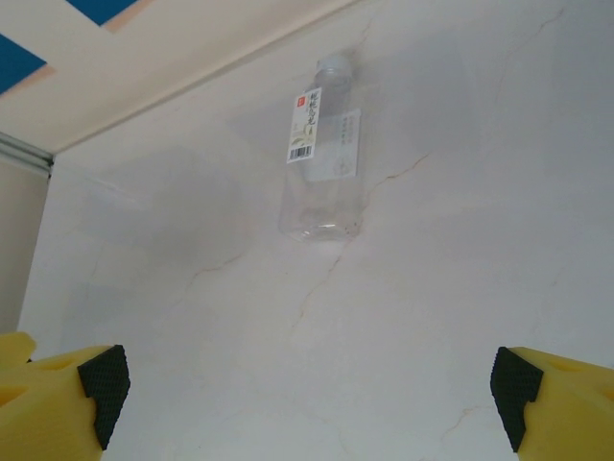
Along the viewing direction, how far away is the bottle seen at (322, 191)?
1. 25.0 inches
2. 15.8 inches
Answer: 2
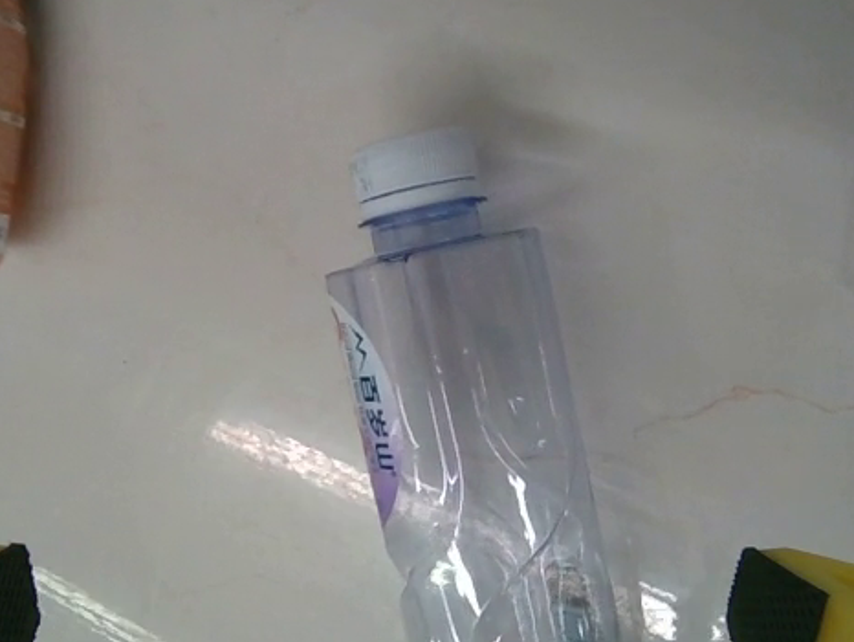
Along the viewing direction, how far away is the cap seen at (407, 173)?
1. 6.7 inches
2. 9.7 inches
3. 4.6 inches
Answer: 1
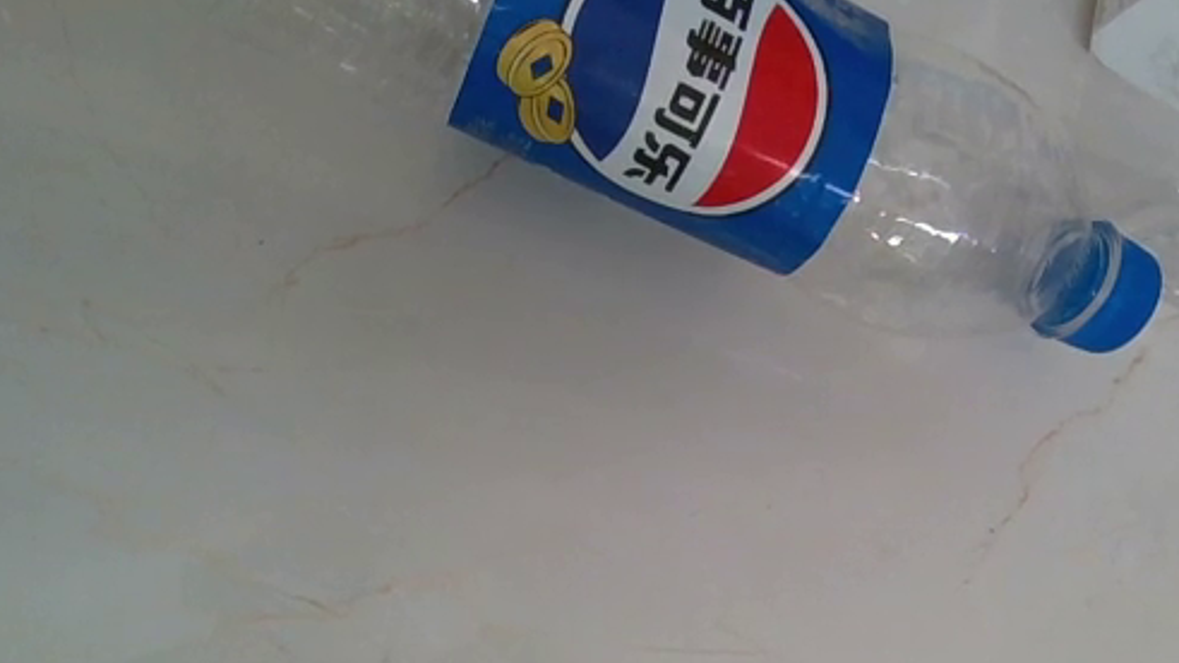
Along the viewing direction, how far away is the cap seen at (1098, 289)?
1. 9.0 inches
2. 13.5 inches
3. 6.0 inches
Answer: 1
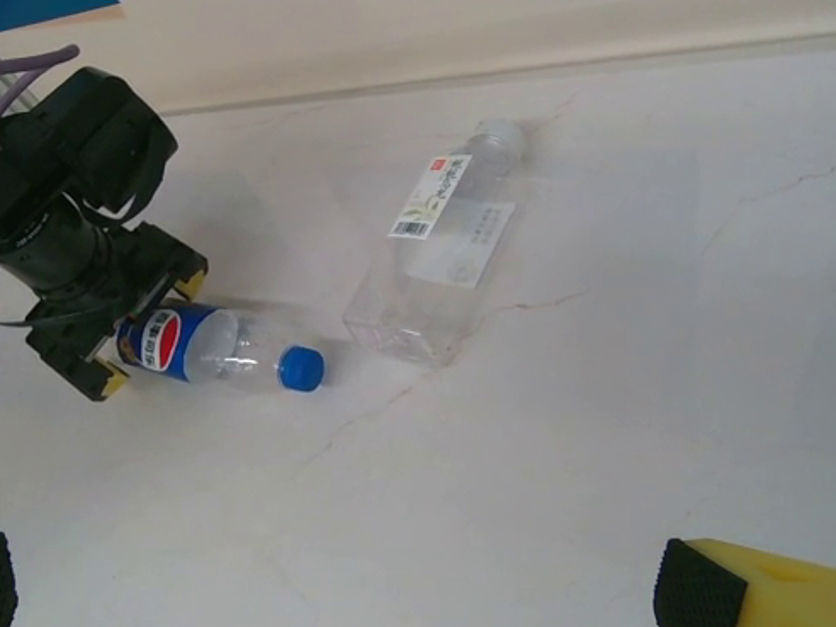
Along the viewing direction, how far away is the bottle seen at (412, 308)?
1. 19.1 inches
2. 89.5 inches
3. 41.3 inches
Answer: 1
